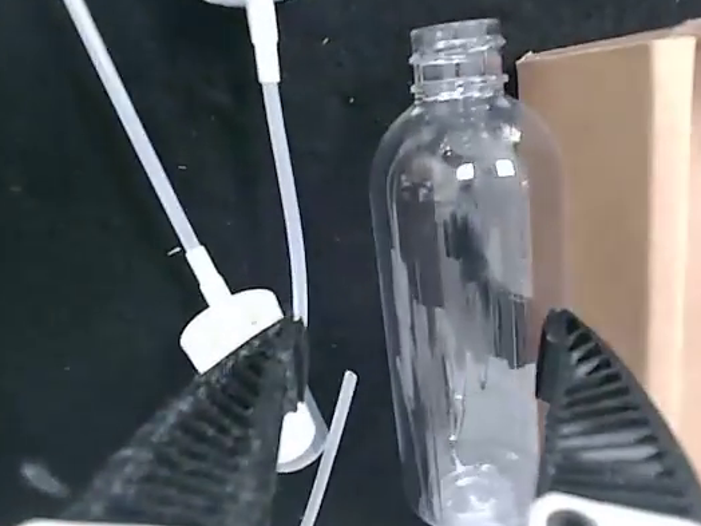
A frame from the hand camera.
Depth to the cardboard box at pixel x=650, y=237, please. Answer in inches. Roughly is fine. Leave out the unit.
4

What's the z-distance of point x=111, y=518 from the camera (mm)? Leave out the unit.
83

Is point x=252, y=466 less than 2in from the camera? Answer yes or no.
No.

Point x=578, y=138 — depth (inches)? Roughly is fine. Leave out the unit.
5

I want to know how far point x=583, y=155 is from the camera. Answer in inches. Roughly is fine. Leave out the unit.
5

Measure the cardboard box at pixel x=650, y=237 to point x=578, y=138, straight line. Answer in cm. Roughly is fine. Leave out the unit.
3

